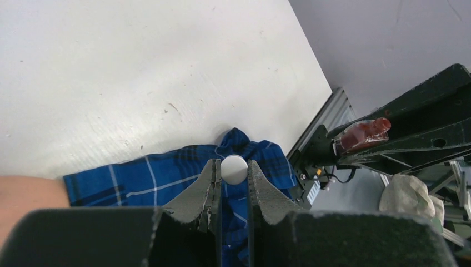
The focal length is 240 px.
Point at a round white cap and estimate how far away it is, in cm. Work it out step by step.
Location: (234, 167)
Endpoints: (234, 154), (234, 184)
Apparent size = 184 - 154 = 30 px
True size ≈ 1.6 cm
Depth = focal length · true size / apparent size = 240 · 1.6 / 30 = 12.8 cm
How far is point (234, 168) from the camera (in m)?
0.129
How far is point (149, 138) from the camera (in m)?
0.359
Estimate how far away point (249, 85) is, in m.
0.514
